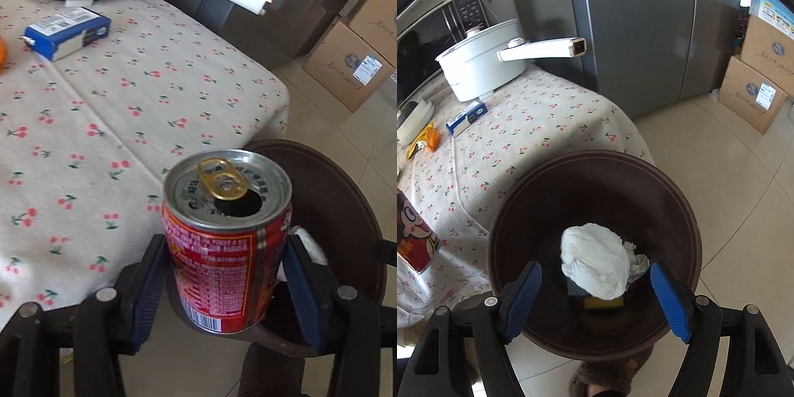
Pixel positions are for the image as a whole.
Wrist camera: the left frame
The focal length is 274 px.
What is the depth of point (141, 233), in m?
0.175
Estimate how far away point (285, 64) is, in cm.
110.4
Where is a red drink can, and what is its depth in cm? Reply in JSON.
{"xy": [227, 249], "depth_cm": 8.8}
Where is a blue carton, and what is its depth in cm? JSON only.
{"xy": [68, 33], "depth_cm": 22.4}
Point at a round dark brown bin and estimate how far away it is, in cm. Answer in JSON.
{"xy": [348, 204], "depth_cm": 37.0}
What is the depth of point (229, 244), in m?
0.087
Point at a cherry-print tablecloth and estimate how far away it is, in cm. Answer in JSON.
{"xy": [14, 161], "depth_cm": 15.7}
